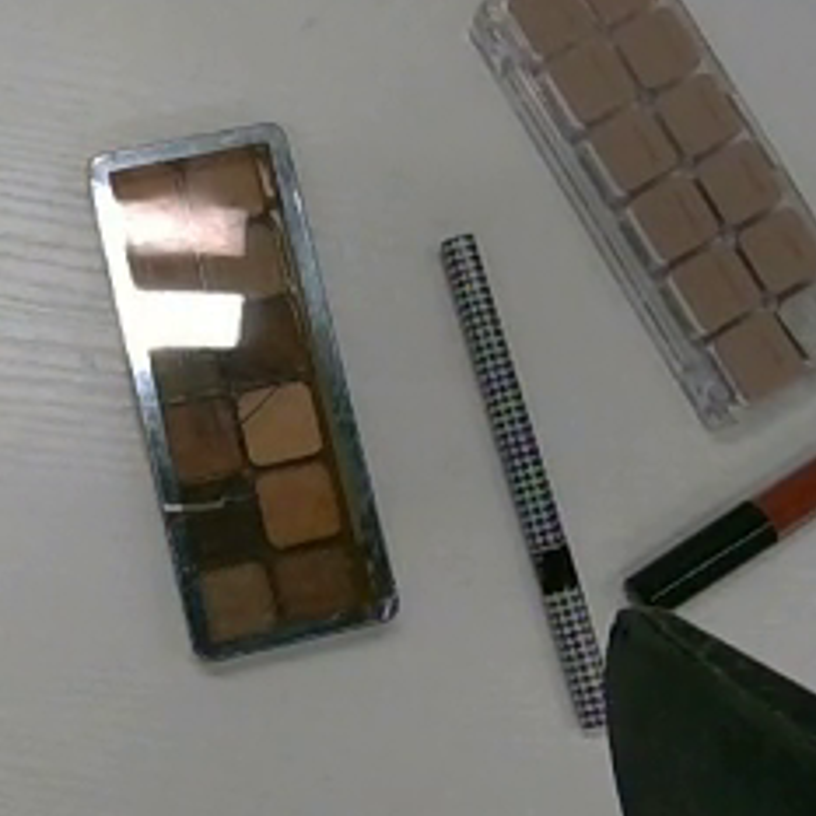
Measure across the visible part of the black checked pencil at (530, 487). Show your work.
True size ≈ 12.8 cm
Edge pixels: (456, 236), (601, 726)
Size in the image = √((601 - 456)² + (726 - 236)²) = 511 px
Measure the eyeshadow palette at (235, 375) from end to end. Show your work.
True size ≈ 12.8 cm
Edge pixels: (179, 141), (298, 638)
Size in the image = √((298 - 179)² + (638 - 141)²) = 511 px
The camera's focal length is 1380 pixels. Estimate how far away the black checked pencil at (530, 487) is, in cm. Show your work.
Distance from the camera = focal length · true size / size in the image = 1380 · 12.8 / 511 = 34.6 cm
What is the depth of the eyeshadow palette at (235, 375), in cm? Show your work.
Distance from the camera = focal length · true size / size in the image = 1380 · 12.8 / 511 = 34.6 cm
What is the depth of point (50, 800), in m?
0.328
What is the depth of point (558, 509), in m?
0.344
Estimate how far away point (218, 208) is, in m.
0.348
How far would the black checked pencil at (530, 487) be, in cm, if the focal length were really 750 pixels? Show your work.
Distance from the camera = focal length · true size / size in the image = 750 · 12.8 / 511 = 18.8 cm
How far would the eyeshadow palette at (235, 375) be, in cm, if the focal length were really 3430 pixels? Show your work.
Distance from the camera = focal length · true size / size in the image = 3430 · 12.8 / 511 = 85.9 cm
